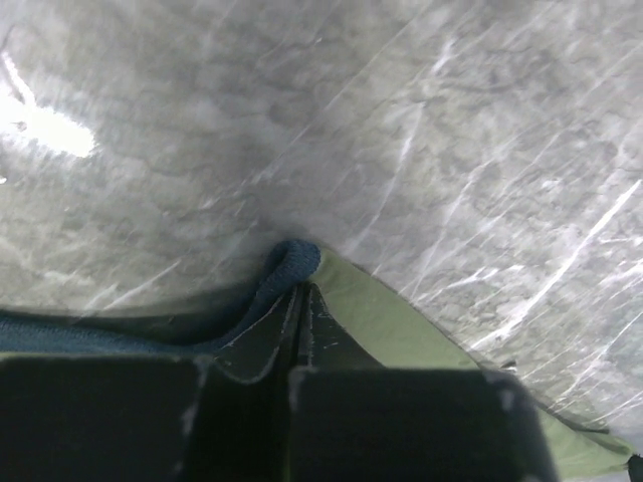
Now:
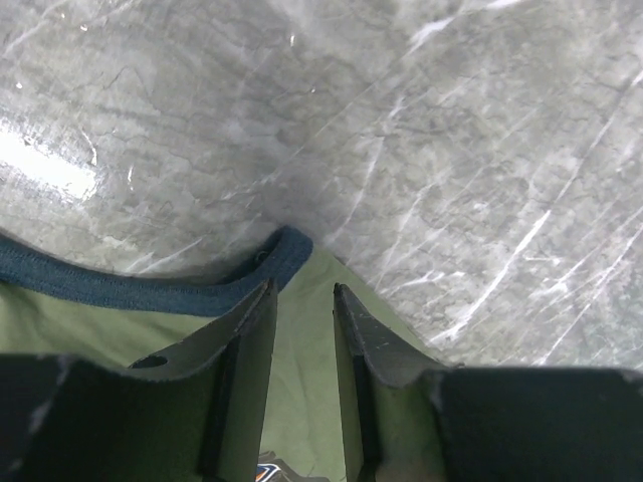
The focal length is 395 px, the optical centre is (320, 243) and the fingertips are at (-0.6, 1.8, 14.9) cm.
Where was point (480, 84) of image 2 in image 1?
[568, 11]
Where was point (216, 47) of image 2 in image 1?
out of view
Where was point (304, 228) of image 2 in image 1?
[318, 234]
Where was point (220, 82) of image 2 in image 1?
[173, 40]
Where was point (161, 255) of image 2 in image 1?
[128, 286]
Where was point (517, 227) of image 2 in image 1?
[595, 205]
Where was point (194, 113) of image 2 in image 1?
[140, 92]
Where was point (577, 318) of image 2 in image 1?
out of view
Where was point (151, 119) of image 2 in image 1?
[75, 106]
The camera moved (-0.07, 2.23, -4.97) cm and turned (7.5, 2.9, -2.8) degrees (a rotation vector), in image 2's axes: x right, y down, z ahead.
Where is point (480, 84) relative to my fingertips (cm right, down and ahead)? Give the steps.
Match in image 1: (568, 11)
Lens distortion: small
With the camera's turn undone = (568, 11) rotated by (-7.5, -2.9, 2.8) degrees = (536, 92)
Parallax in x = 536 − 480 = 56 px
Pixels from centre = 536 − 320 = 216 px
Depth = (focal length × move right − pixels from centre × move ahead) / parallax = (395 × (-0.07) − 216 × (-4.97)) / 56 = (-27.65 − (-1073.52)) / 56 = 1045.87 / 56 = 18.7 cm
Right of the camera ≈ 7.7 cm
Down from the camera ≈ -7.6 cm
Offset = (right, down, depth) − fingertips = (7.7, -7.6, 18.7) − (-0.6, 1.8, 14.9) = (8.3, -9.4, 3.8) cm
Would closing now pinch that exact spot? no
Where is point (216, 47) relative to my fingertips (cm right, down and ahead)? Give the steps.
Match in image 1: out of view, so can't triangulate
Depth by eye ≈ 14.4 cm
Right of the camera = (x − centre x) × depth / focal length = (216 − 320) × 14.4 / 395 = -3.8 cm
Down from the camera = (y − centre y) × depth / focal length = (47 − 243) × 14.4 / 395 = -7.1 cm
Offset = (right, down, depth) − fingertips = (-3.8, -7.1, 14.4) − (-0.6, 1.8, 14.9) = (-3.2, -8.9, -0.5) cm
Would closing now pinch that exact spot? no
